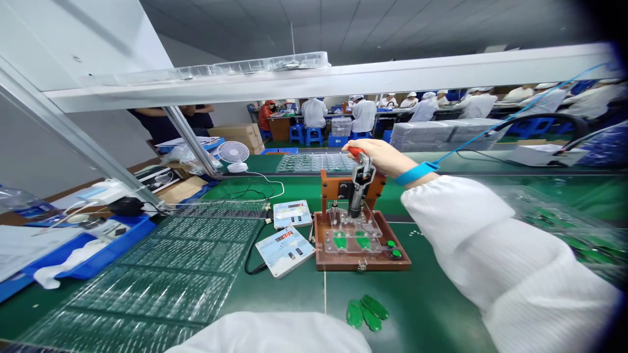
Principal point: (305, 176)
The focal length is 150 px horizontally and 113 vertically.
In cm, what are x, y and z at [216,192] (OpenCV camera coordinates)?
(-52.6, 12.8, 91.3)

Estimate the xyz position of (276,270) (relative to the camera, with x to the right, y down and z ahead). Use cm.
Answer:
(-6.4, 28.2, 34.7)

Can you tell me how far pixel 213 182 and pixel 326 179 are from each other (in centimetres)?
81.8

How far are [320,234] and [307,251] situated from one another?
6.1 centimetres

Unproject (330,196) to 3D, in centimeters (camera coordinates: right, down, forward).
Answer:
(5.2, 5.6, 32.3)

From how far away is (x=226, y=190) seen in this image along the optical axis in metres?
0.938

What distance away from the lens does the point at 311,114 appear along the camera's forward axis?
10.989 feet

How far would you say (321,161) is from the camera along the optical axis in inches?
38.67

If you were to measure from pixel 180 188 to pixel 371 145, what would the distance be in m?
0.943

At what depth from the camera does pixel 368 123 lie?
10.466 ft

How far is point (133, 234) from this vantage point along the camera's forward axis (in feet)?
1.524

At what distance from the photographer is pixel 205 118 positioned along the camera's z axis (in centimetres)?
223.9

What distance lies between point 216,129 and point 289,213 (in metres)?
2.008

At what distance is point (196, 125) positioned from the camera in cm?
214.7

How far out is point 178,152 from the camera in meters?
0.852

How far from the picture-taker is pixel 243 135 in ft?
6.656
